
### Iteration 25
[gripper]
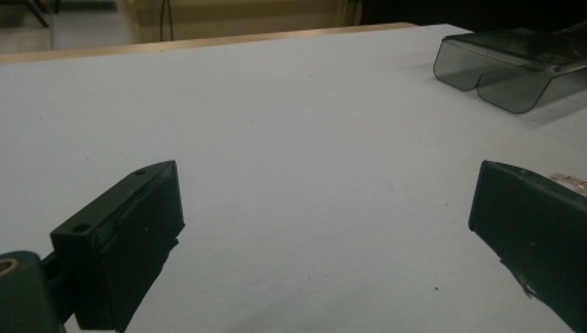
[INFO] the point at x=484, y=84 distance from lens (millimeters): 335
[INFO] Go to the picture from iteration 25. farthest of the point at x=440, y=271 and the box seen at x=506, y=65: box seen at x=506, y=65

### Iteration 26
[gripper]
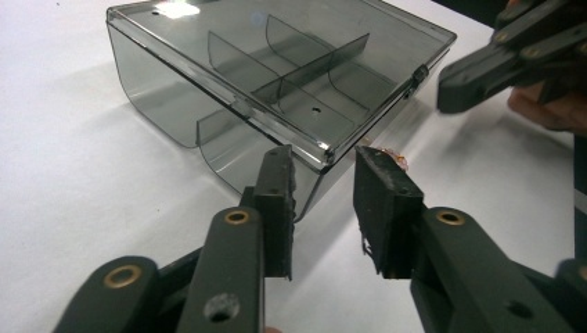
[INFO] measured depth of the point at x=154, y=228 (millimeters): 125
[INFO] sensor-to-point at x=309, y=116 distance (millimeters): 196
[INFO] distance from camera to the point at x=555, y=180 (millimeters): 219
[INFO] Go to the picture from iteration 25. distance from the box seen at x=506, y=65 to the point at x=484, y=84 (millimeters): 27
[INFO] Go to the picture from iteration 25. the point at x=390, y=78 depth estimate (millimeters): 372
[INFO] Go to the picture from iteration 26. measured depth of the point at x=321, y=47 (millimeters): 257
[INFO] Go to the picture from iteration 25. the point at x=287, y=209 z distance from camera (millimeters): 182
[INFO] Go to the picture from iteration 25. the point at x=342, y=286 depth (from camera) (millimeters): 145
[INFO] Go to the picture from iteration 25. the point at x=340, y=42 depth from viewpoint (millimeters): 480
